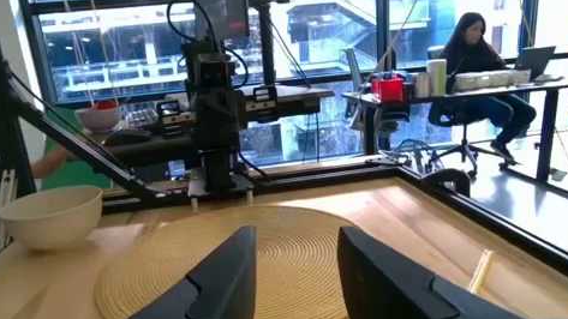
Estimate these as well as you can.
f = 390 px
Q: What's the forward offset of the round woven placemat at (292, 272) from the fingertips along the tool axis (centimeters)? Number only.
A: 29.1
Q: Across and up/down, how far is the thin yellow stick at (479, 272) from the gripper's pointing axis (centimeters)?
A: right: 22.2 and down: 19.2
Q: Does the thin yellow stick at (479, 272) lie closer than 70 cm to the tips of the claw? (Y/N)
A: Y.
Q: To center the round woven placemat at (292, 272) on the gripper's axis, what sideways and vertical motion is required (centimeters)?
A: right: 2.0 and down: 21.0
